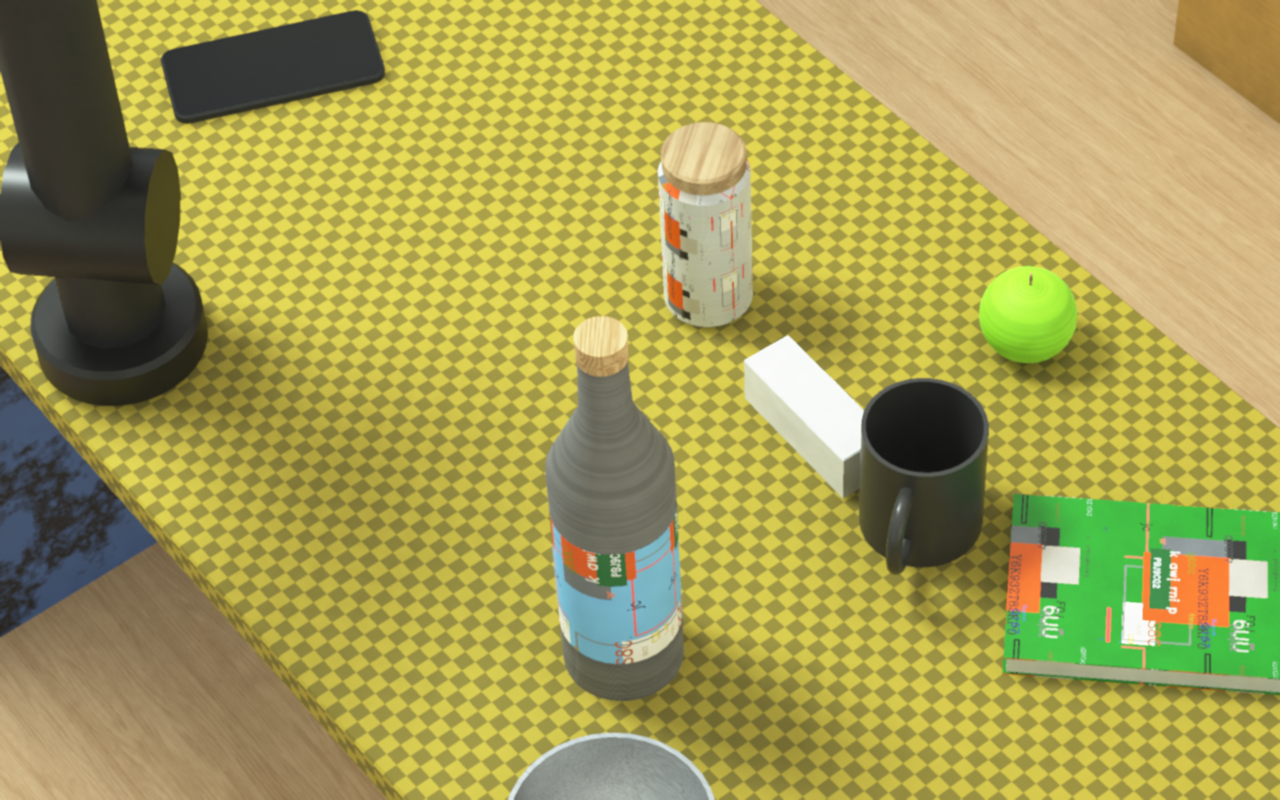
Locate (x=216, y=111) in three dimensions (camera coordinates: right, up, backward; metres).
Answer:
(-0.307, 0.209, -2.360)

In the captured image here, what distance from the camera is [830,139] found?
232.8 centimetres

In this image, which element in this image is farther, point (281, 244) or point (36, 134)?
point (281, 244)

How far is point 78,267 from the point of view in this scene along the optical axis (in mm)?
2104

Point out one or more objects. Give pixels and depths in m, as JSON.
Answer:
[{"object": "mug", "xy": [916, 501], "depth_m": 2.028}, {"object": "bottle", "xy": [614, 530], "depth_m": 1.889}]

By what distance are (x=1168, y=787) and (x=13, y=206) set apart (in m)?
0.814

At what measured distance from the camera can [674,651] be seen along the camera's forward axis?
201.4cm

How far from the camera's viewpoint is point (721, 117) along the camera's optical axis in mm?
2346

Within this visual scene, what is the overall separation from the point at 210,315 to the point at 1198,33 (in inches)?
64.61

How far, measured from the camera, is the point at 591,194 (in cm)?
230.2

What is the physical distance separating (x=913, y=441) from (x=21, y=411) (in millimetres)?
1146

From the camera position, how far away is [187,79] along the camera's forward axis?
2.381 meters

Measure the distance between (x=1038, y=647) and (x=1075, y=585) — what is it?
0.054m

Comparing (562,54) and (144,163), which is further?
(562,54)

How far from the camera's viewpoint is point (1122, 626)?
6.634 feet

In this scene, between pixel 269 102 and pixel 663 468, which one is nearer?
pixel 663 468

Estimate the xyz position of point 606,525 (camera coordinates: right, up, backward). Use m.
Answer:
(-0.019, -0.073, -1.886)

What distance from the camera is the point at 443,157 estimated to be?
2331 millimetres
